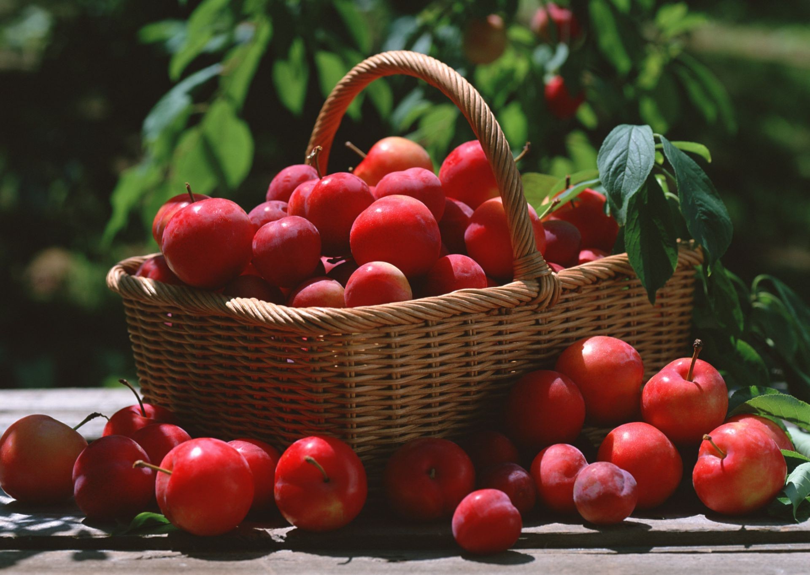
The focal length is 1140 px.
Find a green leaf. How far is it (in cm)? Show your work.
Pixel: (699, 204)
Edge pixels: (662, 135), (722, 254)
Size in pixels = √((722 - 662)² + (254 - 135)²) = 133 px
Physical size ≈ 7.8 cm
Depth = focal length · physical size / size in pixels = 1140 · 7.8 / 133 = 66.9 cm
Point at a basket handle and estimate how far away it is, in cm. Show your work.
Pixel: (479, 128)
Edge pixels: (358, 65), (555, 286)
Size in pixels = √((555 - 358)² + (286 - 65)²) = 296 px
Physical size ≈ 17.7 cm
Depth = focal length · physical size / size in pixels = 1140 · 17.7 / 296 = 68.2 cm
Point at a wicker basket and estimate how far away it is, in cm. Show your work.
Pixel: (390, 340)
Edge pixels: (139, 372), (698, 263)
Size in pixels = √((698 - 139)² + (372 - 263)²) = 570 px
Physical size ≈ 32.8 cm
Depth = focal length · physical size / size in pixels = 1140 · 32.8 / 570 = 65.6 cm
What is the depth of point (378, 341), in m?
0.618
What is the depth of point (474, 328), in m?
0.646
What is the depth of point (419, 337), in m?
0.632
